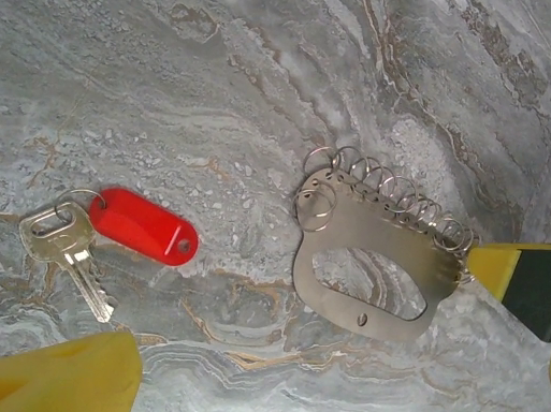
- If the image were flipped top to bottom before planning, on which side, right or left, would the keys at (68, 249) appear?
- left
- If a printed copy of the photo were rotated by 180 degrees once, where would the keys at (68, 249) be, left or right?
- right
